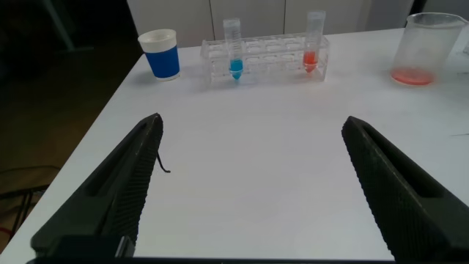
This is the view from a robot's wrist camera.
the blue-and-white paper cup located at 158,43 grasp width (mm):
63
the blue-and-white paper cup located at 158,43 depth from viewpoint (mm):
466
the blue-and-white paper cup located at 158,43 len (mm):
105
distance from camera to the blue-pigment tube located at 231,24 (mm):
434
